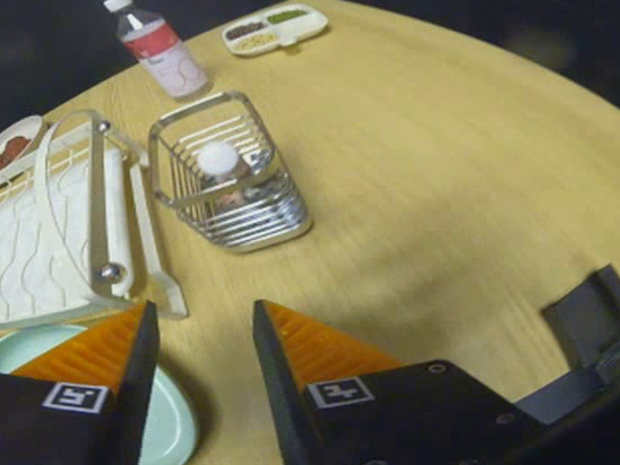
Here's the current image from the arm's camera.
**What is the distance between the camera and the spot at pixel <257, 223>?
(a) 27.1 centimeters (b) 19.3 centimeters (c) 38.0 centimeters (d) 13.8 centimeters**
a

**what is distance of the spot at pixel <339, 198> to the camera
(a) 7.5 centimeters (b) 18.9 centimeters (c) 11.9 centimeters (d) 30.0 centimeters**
d

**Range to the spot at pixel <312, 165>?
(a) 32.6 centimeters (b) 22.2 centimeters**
a

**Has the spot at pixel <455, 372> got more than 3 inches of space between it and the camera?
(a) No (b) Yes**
b

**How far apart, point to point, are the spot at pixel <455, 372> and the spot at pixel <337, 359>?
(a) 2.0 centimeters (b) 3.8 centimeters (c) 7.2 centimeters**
b

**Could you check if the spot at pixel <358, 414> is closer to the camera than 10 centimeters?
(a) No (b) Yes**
b

